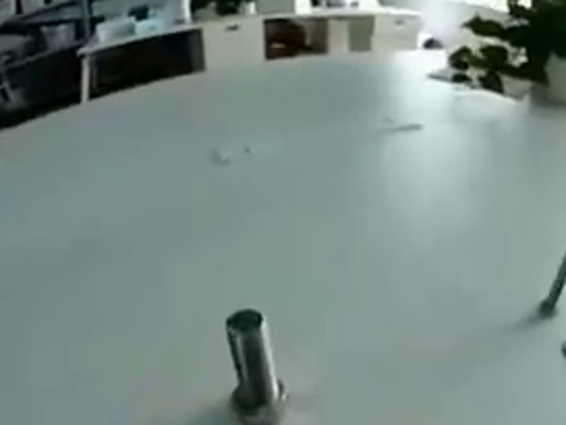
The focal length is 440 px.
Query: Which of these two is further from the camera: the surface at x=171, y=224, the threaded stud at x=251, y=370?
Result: the surface at x=171, y=224
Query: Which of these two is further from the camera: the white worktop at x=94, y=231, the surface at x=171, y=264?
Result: the white worktop at x=94, y=231
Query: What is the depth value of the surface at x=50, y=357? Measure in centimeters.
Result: around 26.6cm
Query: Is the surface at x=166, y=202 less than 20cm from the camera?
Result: no
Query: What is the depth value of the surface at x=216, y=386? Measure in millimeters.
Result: around 238mm
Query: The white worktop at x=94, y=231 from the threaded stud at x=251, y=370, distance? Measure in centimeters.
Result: around 27.9cm
